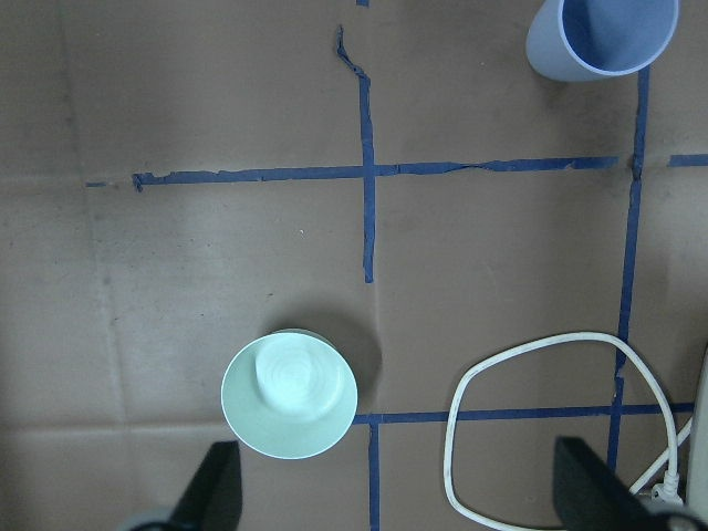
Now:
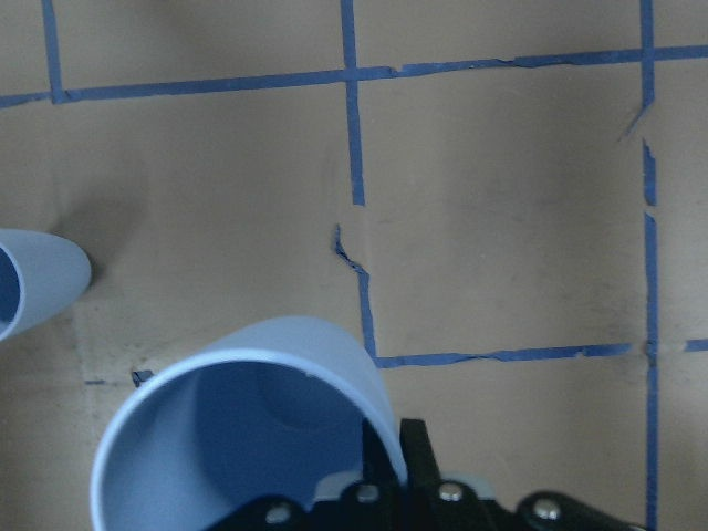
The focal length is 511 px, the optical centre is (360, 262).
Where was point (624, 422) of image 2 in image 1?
[606, 234]
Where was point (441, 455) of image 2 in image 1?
[433, 263]
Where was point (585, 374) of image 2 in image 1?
[573, 186]
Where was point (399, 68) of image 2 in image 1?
out of view
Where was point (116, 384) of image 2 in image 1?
[117, 186]
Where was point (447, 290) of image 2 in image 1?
[446, 97]
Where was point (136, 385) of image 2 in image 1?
[137, 187]
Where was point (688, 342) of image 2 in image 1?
[672, 157]
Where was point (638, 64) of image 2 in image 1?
out of view
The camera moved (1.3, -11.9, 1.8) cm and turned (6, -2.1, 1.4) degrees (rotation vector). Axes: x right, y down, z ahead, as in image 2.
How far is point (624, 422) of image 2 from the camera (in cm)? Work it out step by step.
In image 1: (606, 234)
Lens distortion: small
Without the rotation = (606, 234) rotated by (-6, 2.1, -1.4) degrees = (629, 281)
Shift in y = 281 − 422 = -141 px
Pixels from centre = 281 − 262 = 19 px
Depth = (focal length × move down − pixels from centre × move ahead) ÷ shift = (511 × (-11.9) − 19 × 1.8) ÷ (-141) = (-6080.9 − 34.2) ÷ (-141) = -6115.1 ÷ (-141) = 43.4 cm
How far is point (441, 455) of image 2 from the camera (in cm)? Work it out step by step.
In image 1: (433, 263)
Lens distortion: small
Without the rotation = (433, 263) rotated by (-6, 2.1, -1.4) degrees = (453, 315)
Shift in y = 315 − 455 = -140 px
Pixels from centre = 315 − 262 = 53 px
Depth = (focal length × move down − pixels from centre × move ahead) ÷ shift = (511 × (-11.9) − 53 × 1.8) ÷ (-140) = (-6080.9 − 95.4) ÷ (-140) = -6176.3 ÷ (-140) = 44.1 cm
